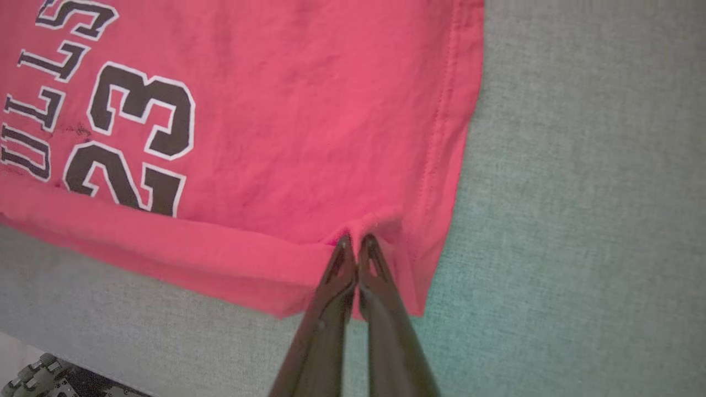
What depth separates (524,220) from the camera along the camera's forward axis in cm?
12.8

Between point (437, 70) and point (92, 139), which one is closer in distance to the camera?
point (437, 70)

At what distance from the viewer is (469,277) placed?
132 mm

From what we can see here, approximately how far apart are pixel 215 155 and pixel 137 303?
0.360ft

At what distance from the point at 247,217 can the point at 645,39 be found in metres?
0.218

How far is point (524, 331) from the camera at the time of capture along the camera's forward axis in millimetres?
130

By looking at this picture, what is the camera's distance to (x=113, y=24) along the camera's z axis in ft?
0.509

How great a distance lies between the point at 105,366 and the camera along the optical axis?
185mm

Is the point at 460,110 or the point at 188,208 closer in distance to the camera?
the point at 460,110

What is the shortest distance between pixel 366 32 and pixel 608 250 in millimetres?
155

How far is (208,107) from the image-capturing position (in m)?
0.144

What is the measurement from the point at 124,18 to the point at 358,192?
0.177 m

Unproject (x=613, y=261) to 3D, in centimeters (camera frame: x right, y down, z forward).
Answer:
(12.1, 1.9, 12.3)

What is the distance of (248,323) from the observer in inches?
6.10

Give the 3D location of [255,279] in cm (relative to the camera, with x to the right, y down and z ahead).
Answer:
(-5.1, 3.1, 14.0)

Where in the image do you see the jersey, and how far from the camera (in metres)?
(276,111), 0.139 metres

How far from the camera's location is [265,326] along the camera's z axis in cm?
15.3
